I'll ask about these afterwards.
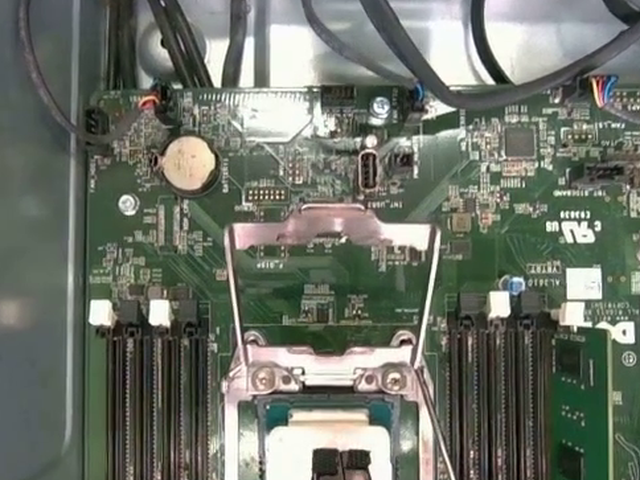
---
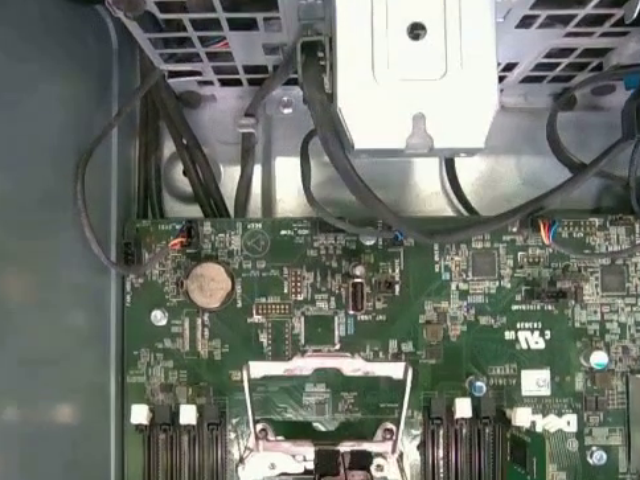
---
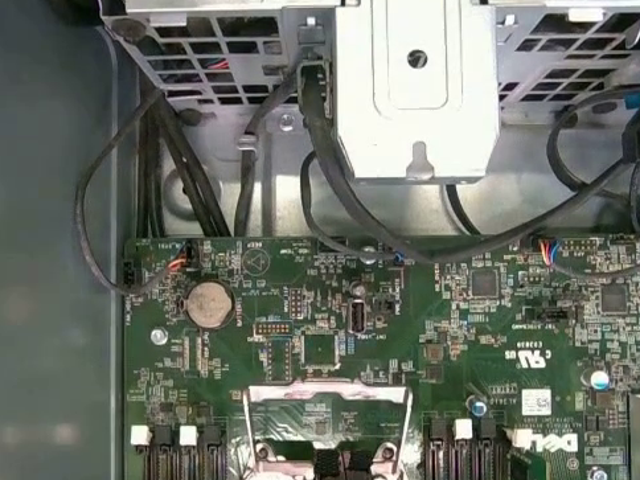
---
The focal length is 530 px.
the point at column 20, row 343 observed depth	6 inches
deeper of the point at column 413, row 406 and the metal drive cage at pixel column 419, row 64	the point at column 413, row 406
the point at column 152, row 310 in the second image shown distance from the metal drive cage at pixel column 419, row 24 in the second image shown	6 inches
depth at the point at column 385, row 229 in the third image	8 inches
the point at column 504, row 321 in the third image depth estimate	9 inches
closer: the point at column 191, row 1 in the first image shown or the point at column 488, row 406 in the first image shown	the point at column 488, row 406 in the first image shown
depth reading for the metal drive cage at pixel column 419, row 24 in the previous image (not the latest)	6 inches
